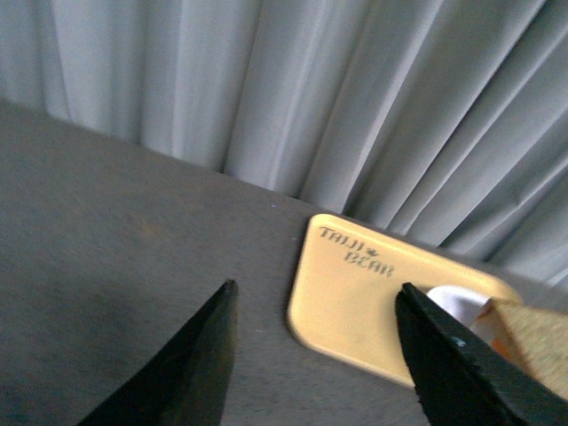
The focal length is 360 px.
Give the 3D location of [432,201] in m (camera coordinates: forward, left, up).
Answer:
(0.515, -0.217, 0.025)

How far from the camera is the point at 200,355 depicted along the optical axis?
0.070 m

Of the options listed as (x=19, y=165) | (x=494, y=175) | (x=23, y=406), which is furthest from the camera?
(x=494, y=175)

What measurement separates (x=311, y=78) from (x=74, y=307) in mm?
364

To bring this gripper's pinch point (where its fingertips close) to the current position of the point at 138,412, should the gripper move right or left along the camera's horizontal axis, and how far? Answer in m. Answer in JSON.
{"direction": "left", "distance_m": 0.033}

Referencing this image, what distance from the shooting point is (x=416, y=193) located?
0.508 m

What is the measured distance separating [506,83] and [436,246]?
25.5cm

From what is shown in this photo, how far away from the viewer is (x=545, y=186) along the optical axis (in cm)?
49.3

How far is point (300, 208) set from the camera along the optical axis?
522 mm

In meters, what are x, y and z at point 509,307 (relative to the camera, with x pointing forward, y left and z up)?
(0.358, -0.230, -0.091)

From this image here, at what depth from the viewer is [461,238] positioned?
544 mm

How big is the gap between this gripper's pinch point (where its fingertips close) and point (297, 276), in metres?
0.289

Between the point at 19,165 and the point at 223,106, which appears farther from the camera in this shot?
the point at 223,106

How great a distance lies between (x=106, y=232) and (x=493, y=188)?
19.61 inches

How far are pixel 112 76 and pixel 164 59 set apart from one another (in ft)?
0.342

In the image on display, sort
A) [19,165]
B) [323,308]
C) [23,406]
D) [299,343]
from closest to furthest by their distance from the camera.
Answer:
[23,406], [299,343], [323,308], [19,165]

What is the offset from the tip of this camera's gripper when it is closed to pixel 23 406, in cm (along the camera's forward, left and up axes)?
(12.1, 17.3, -9.8)

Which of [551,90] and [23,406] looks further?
[551,90]

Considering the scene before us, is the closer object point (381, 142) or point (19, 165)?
point (19, 165)

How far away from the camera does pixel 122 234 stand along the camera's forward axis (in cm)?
37.1

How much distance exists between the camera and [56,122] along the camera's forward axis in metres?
0.500

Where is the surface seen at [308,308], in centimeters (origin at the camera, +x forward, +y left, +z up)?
(36.4, -2.5, -9.3)

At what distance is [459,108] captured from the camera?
0.418m

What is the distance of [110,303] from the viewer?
0.301m

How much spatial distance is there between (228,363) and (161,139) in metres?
0.470

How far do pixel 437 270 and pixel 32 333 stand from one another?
0.467 metres

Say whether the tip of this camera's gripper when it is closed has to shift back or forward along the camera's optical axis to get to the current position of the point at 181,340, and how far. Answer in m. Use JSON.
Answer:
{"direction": "back", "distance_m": 0.027}
